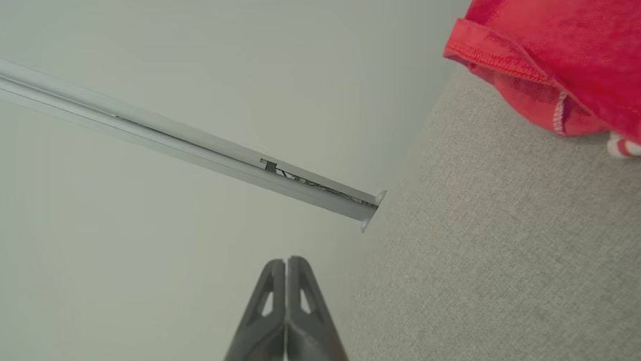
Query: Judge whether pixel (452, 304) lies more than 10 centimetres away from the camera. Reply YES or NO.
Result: YES
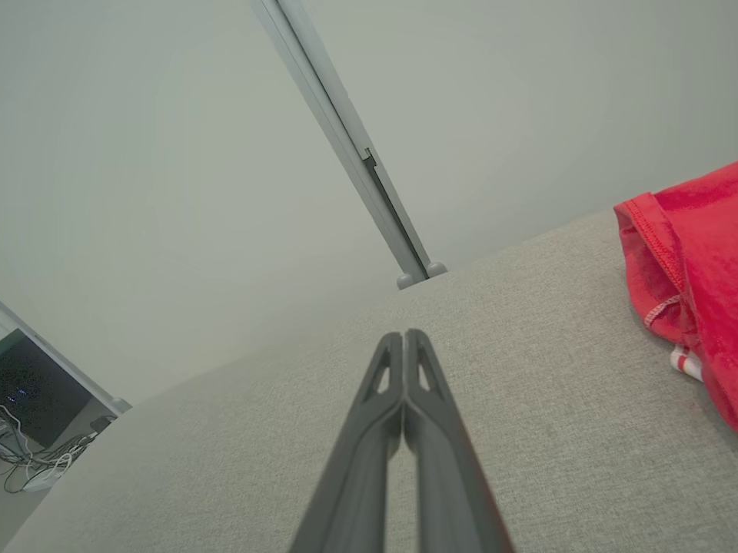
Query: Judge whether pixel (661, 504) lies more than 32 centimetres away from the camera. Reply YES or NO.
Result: NO
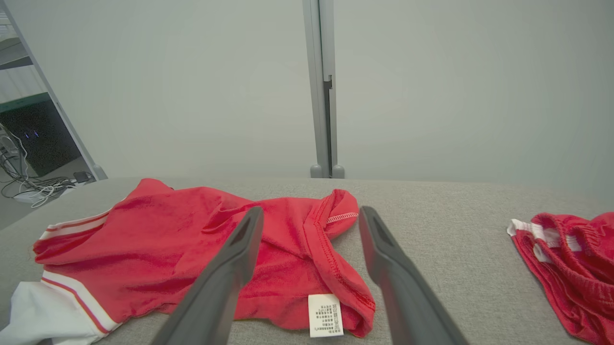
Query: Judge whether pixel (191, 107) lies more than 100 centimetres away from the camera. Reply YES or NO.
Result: NO
